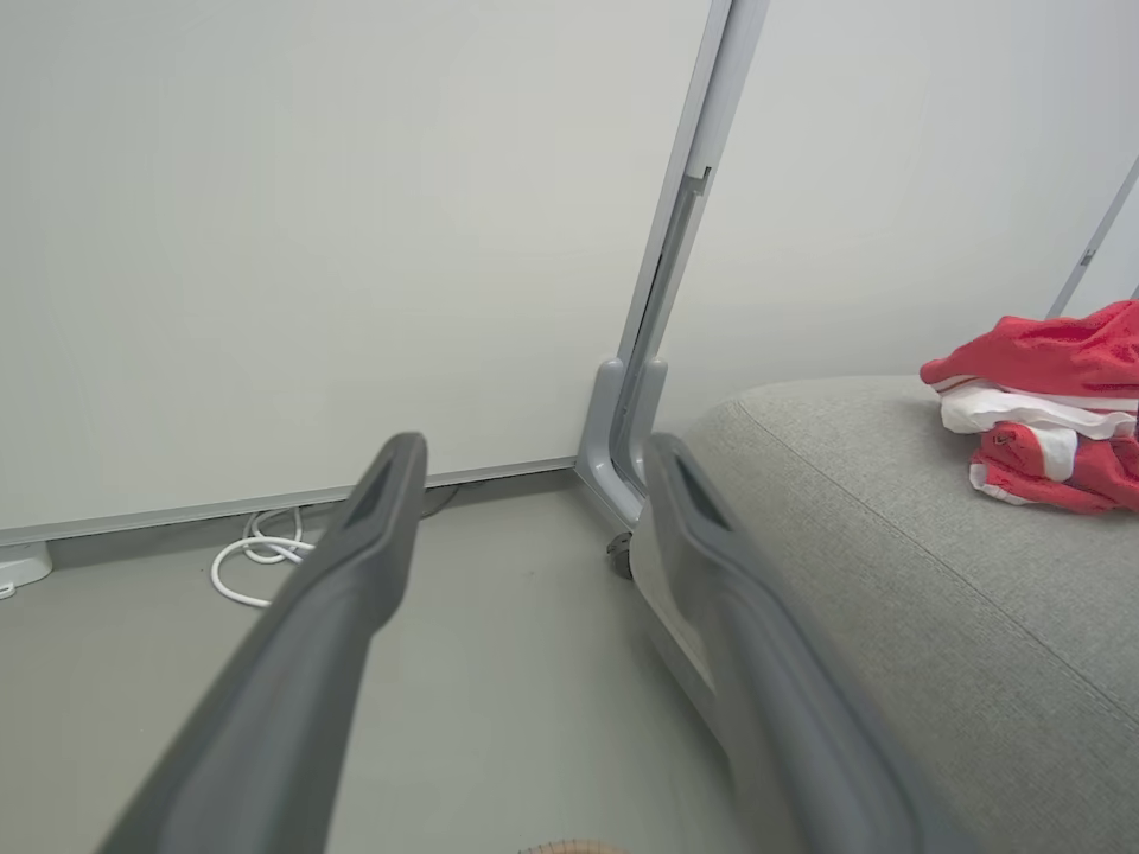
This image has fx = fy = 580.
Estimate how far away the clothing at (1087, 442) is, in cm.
40.3
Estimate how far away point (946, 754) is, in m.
0.33
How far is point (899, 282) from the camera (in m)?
0.99
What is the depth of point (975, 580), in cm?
34.6
